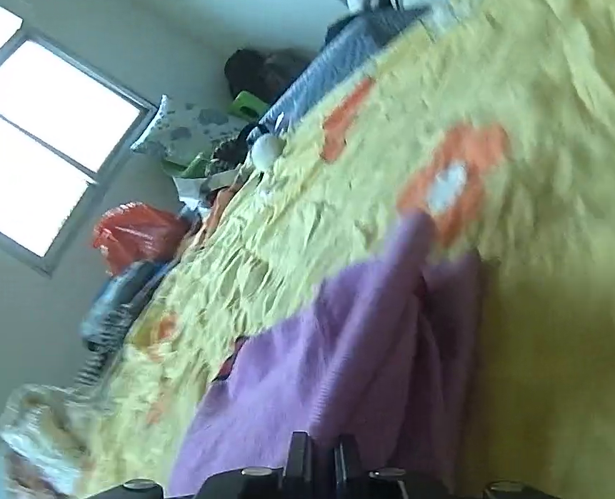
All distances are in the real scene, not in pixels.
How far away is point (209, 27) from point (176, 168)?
975mm

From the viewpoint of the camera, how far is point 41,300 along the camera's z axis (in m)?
2.24

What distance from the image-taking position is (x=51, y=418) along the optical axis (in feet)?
3.00

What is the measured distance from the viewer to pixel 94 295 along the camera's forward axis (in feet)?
7.74

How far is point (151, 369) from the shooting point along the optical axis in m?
0.71

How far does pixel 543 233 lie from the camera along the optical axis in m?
0.20

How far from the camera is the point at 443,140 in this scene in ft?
1.11

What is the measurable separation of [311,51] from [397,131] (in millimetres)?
2650

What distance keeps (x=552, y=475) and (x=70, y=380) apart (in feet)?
7.84

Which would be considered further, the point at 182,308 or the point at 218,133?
the point at 218,133

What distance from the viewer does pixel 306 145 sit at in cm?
69.9

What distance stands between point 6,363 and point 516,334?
240.2 cm

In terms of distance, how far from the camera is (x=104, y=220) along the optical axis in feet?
5.98

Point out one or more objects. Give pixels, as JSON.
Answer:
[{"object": "purple garment", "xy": [348, 341]}]

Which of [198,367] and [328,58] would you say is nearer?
[198,367]

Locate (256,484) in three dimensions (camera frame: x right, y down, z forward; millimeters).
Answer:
(-9, 42, 90)

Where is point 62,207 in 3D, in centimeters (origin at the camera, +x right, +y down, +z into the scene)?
(-119.3, -23.4, 243.1)
